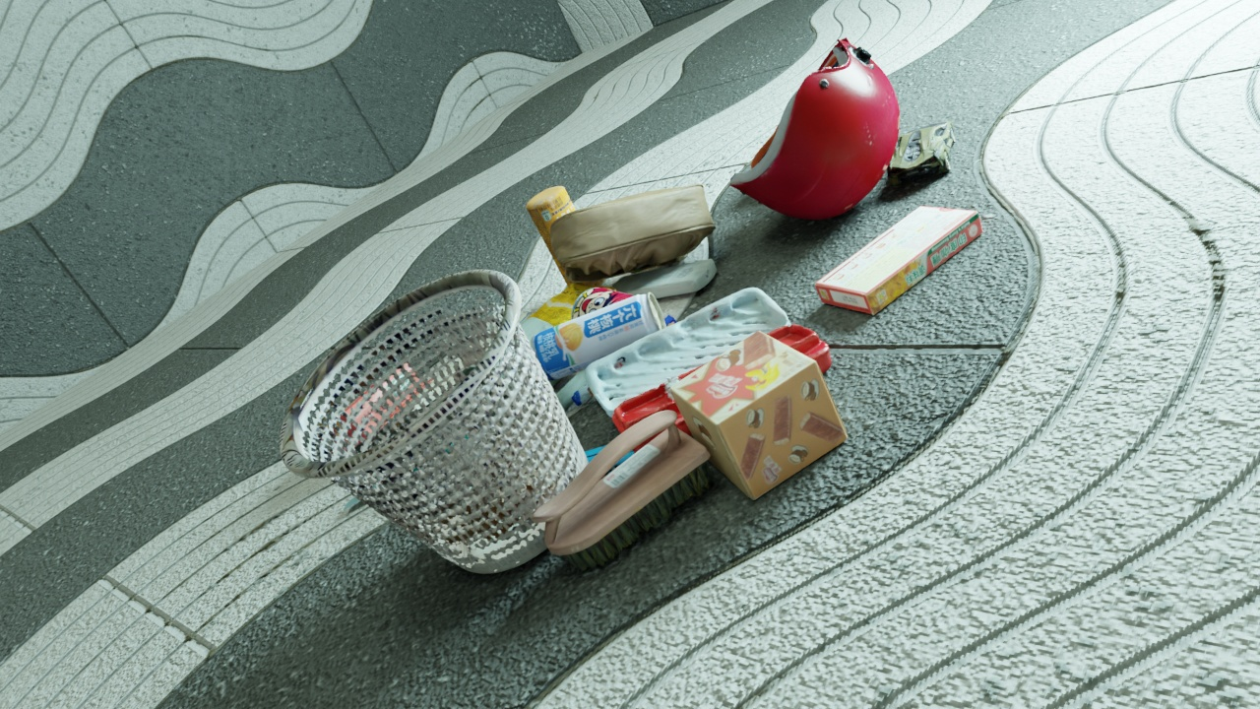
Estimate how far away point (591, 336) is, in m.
0.911
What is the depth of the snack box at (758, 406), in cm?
72.6
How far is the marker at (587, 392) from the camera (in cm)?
98.1
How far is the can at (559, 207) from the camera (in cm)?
122.7
